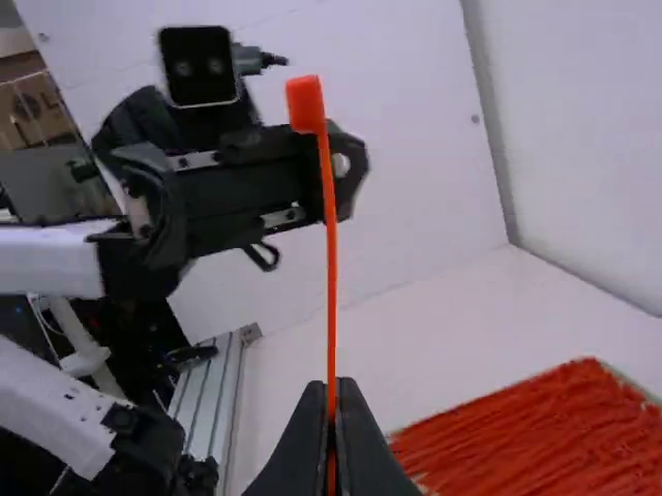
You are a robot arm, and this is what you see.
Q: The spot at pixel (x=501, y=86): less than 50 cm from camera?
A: No
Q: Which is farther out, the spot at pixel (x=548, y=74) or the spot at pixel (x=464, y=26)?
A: The spot at pixel (x=464, y=26)
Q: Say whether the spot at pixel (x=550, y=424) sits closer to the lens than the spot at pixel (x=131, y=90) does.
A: Yes
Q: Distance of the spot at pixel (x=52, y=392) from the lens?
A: 38.3 cm
